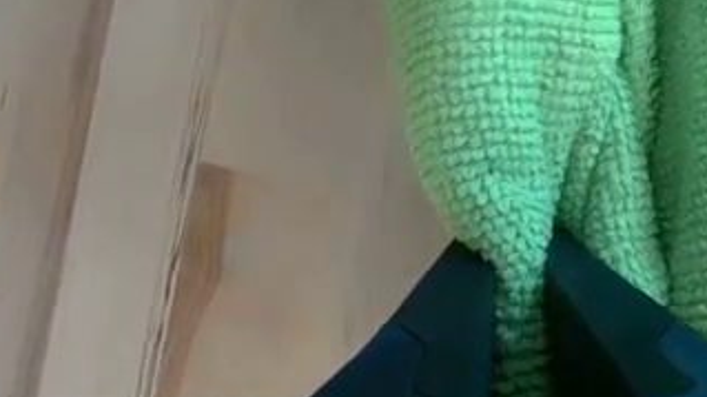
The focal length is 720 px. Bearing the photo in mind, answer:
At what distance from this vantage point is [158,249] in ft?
0.569

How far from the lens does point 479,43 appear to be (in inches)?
3.82

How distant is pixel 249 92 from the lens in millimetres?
157

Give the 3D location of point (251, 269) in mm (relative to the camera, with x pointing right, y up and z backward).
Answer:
(-20, -14, -155)

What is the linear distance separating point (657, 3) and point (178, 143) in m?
0.110

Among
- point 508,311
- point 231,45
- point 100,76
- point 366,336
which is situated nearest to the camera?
point 508,311

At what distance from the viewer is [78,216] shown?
193 millimetres

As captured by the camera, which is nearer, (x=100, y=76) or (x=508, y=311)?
(x=508, y=311)

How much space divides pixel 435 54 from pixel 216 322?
8.7cm

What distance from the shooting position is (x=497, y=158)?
9.5 cm

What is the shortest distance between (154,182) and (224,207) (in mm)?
25

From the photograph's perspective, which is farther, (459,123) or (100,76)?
(100,76)

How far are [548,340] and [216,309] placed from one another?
0.091m

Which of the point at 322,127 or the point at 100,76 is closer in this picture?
the point at 322,127

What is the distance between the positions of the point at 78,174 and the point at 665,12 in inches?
5.91

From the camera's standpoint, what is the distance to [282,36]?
0.151 m

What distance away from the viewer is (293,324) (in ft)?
0.483

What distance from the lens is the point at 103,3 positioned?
7.50 inches

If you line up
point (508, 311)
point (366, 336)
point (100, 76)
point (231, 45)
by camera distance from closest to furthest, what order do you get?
point (508, 311) → point (366, 336) → point (231, 45) → point (100, 76)

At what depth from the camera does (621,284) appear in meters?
0.083

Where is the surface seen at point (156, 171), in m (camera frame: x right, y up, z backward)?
(-0.045, 0.007, -0.175)

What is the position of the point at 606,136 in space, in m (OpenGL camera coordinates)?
(0.037, 0.009, -0.101)
